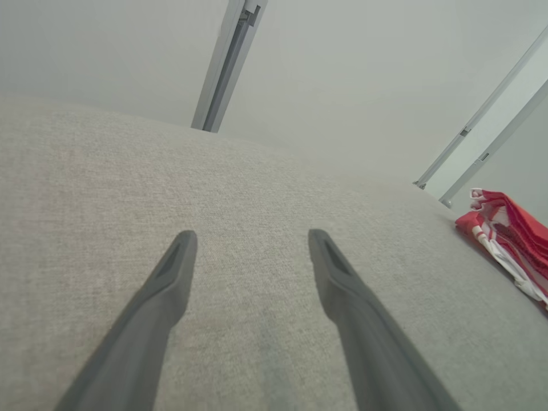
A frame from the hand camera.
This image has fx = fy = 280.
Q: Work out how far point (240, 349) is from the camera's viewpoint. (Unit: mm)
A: 114 millimeters or so.
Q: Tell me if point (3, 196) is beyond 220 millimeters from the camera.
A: No.
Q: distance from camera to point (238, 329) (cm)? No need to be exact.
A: Somewhere near 12 centimeters.
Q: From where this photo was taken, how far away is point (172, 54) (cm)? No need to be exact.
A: Looks like 46 centimeters.
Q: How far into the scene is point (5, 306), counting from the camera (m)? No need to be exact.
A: Close to 0.09 meters.
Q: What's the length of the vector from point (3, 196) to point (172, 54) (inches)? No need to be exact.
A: Around 17 inches, point to point.
